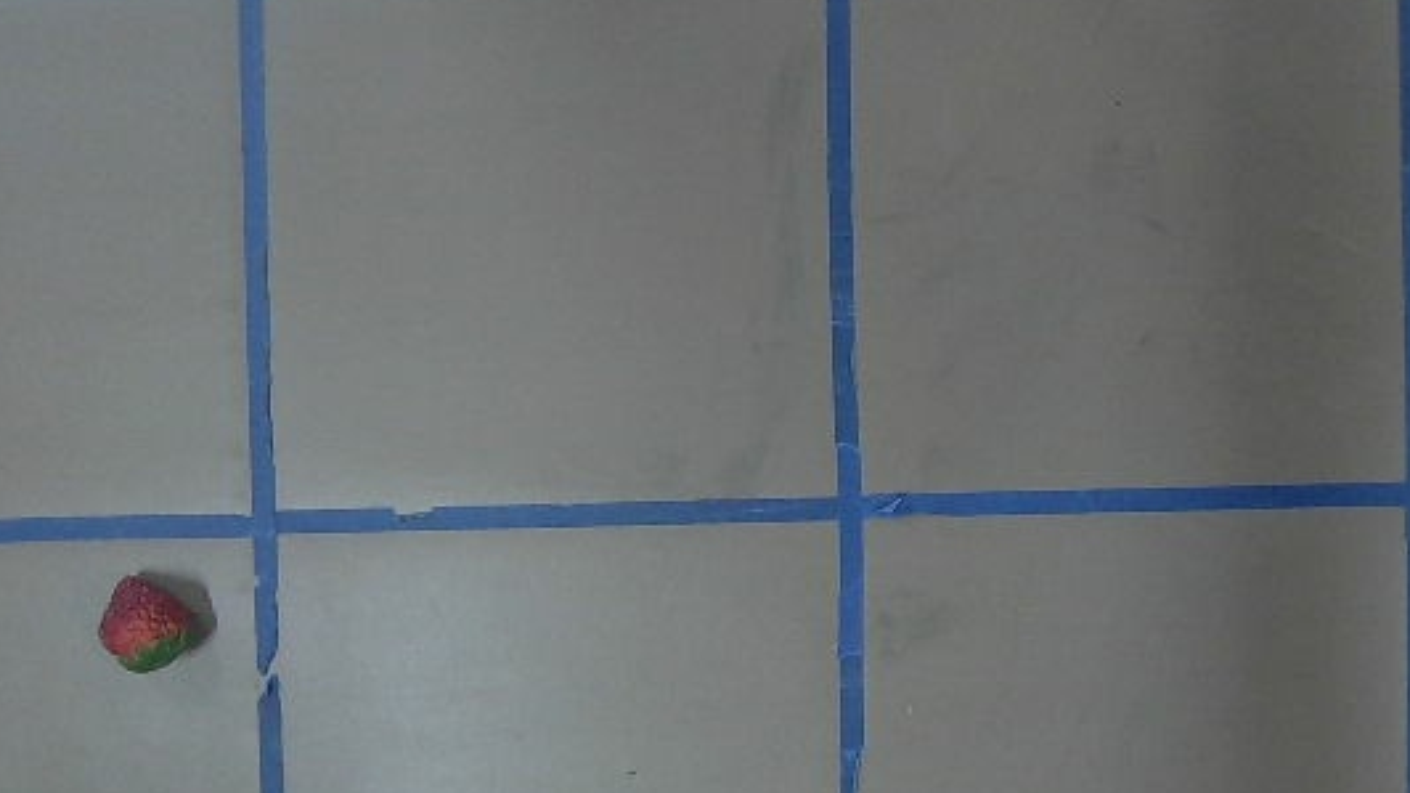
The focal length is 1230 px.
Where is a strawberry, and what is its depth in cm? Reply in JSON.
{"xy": [147, 627], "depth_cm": 48.4}
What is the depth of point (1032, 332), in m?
0.508
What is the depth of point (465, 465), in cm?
51.0
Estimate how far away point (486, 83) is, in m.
0.505
